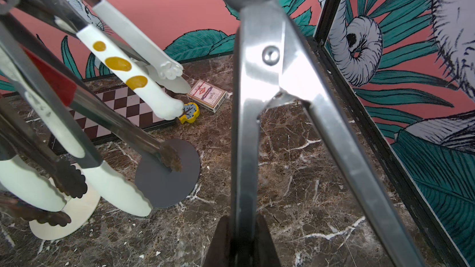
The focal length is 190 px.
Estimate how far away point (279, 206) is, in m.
0.38
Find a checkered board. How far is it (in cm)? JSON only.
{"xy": [119, 97], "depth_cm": 49.7}
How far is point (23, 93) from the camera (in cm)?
12.0
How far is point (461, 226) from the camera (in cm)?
34.8
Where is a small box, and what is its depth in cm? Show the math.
Pixel: (209, 96)
Opposite edges: (201, 105), (212, 85)
Apparent size = √((212 − 201)² + (105 − 85)²) = 23 px
True size ≈ 6.2 cm
Depth = focal length × true size ÷ apparent size = 190 × 6.2 ÷ 23 = 51.2 cm
